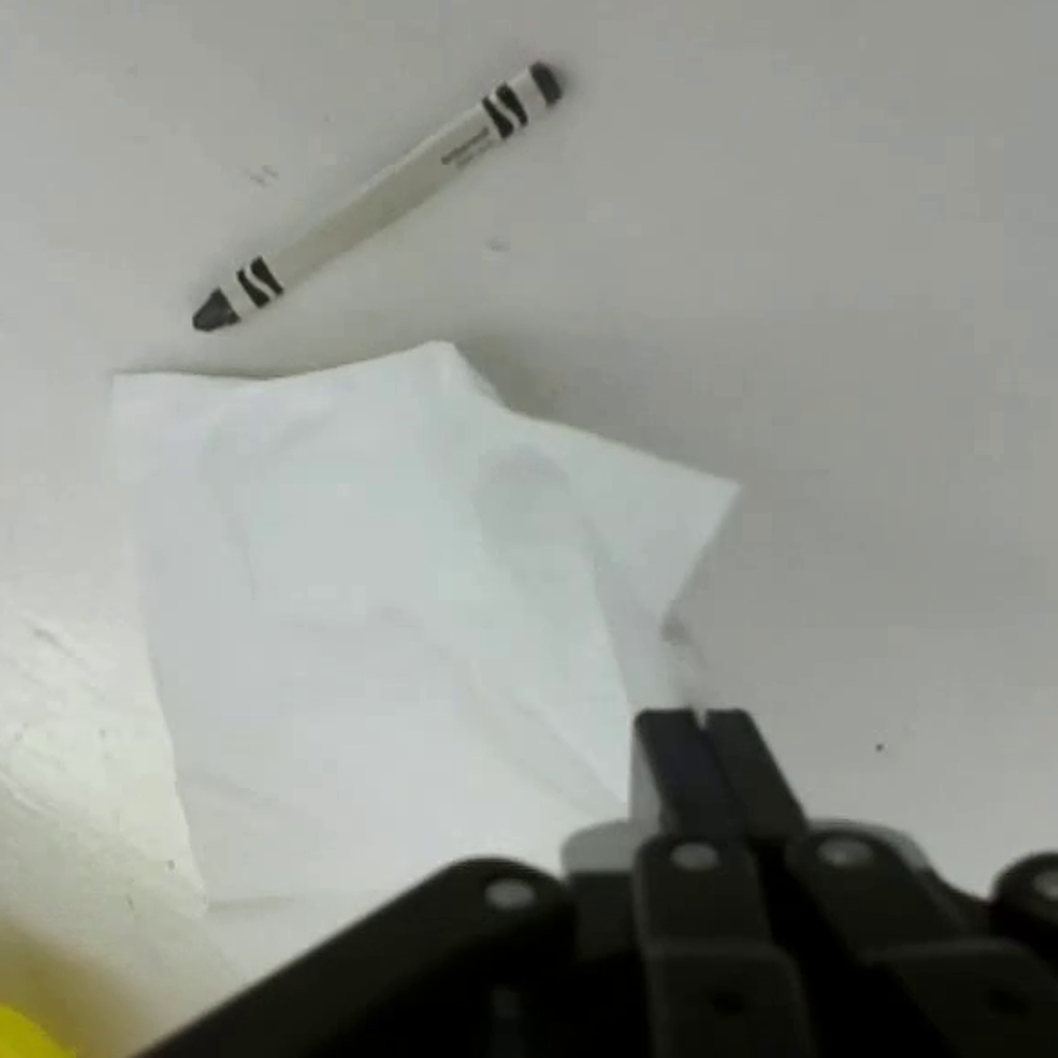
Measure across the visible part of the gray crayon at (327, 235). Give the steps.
Physical span ≈ 9.1 cm
Endpoints: (196, 329), (560, 71)
Span in the image = √((560 − 196)² + (329 − 71)²) = 446 px
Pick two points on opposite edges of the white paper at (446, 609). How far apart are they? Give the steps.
Physical span ≈ 12.2 cm
Endpoints: (150, 661), (698, 566)
Span in the image = √((698 − 150)² + (661 − 566)²) = 556 px
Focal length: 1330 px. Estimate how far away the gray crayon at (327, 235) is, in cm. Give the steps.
Distance from the camera = focal length × physical span ÷ span in the image = 1330 × 9.1 ÷ 446 = 27.1 cm
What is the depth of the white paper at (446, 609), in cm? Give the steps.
Distance from the camera = focal length × physical span ÷ span in the image = 1330 × 12.2 ÷ 556 = 29.2 cm
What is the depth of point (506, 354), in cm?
27.9
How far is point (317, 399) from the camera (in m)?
0.284
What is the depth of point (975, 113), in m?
0.265
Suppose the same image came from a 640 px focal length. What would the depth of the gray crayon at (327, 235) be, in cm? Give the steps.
Distance from the camera = focal length × physical span ÷ span in the image = 640 × 9.1 ÷ 446 = 13.1 cm
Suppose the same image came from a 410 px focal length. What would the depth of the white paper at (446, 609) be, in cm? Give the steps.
Distance from the camera = focal length × physical span ÷ span in the image = 410 × 12.2 ÷ 556 = 9.0 cm
